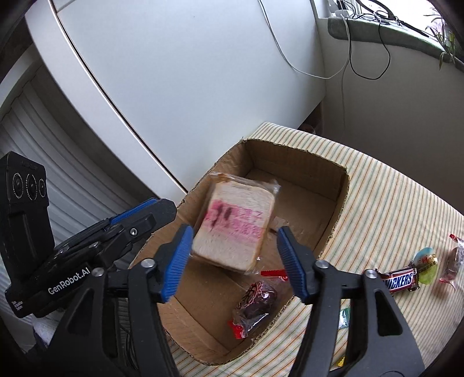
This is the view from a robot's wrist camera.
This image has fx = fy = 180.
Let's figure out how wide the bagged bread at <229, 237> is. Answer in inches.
About 2.9in, judging by the image.
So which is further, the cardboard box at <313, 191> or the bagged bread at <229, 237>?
The cardboard box, it's more distant.
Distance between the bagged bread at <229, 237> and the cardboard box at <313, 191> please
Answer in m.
Estimated: 0.133m.
